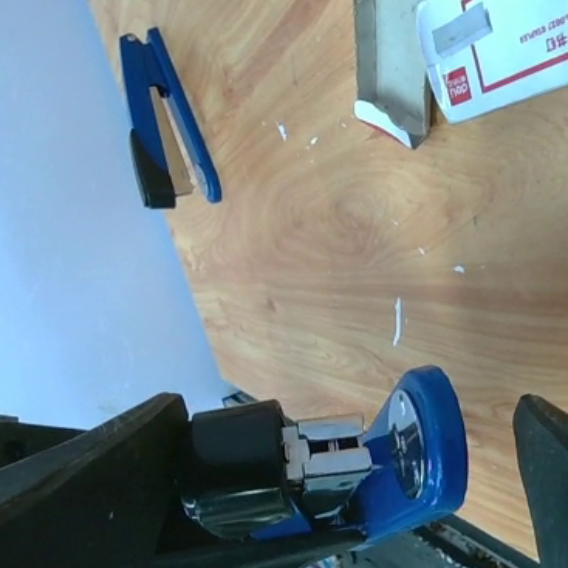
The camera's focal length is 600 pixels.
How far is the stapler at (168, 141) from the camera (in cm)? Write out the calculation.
Real size ≈ 13.3 cm
Edges: (144, 43), (181, 194)
Apparent size = sqrt((181 - 144)^2 + (194 - 43)^2) = 155 px
Distance from the camera = focal length * real size / apparent size = 600 * 13.3 / 155 = 51.5 cm
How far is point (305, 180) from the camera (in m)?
0.348
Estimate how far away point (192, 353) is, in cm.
83.6
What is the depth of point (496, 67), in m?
0.172
